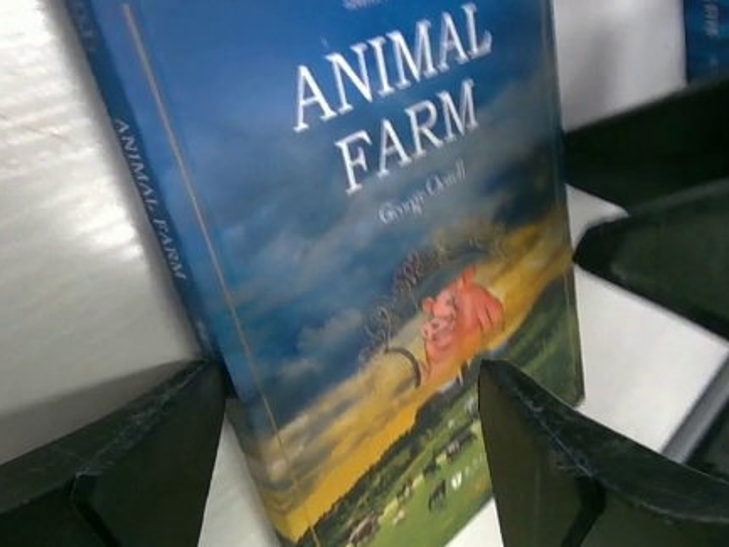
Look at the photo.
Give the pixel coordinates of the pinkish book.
Pinkish book not found
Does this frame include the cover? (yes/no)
Yes
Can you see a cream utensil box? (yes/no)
No
